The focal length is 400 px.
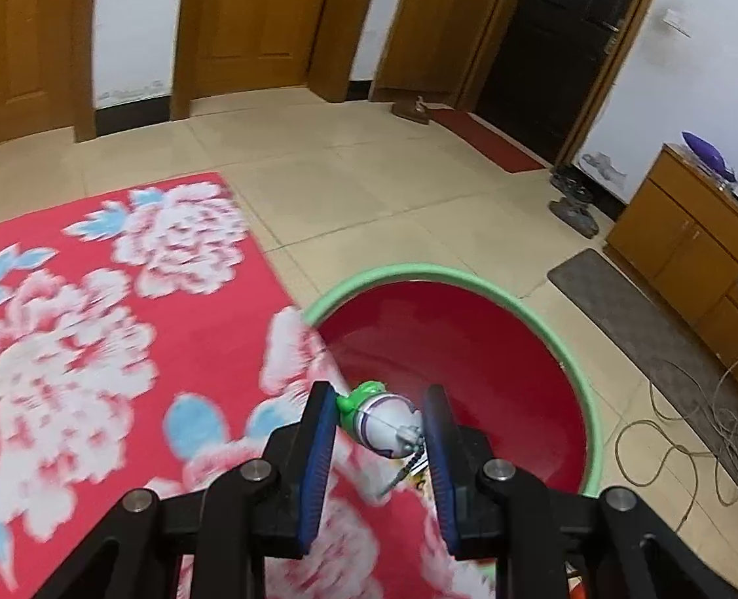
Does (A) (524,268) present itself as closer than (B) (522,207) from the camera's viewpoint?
Yes

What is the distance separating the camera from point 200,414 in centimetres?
19.6

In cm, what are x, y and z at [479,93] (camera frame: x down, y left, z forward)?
(-144.2, -76.3, 248.9)

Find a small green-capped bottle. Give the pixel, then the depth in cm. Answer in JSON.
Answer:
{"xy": [380, 421], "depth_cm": 11.5}

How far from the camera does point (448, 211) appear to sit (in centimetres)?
149.2

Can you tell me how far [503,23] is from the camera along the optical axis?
209.4cm

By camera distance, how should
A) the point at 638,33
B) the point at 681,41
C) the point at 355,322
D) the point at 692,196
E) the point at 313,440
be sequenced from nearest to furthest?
1. the point at 313,440
2. the point at 355,322
3. the point at 692,196
4. the point at 681,41
5. the point at 638,33

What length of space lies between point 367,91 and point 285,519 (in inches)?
95.09

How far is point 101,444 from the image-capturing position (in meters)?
0.166

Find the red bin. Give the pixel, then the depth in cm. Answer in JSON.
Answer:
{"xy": [455, 277], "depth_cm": 33.0}

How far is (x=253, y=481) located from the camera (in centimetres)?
7.0

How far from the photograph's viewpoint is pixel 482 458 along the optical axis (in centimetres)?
8.2

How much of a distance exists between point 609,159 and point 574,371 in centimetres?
214.0

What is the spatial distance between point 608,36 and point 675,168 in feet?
3.736

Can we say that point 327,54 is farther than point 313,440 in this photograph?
Yes

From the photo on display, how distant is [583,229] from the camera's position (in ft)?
5.522

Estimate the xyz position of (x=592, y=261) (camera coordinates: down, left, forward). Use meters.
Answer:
(-0.160, -0.959, 1.534)

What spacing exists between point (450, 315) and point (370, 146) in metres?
1.554

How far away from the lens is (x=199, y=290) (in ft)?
0.829
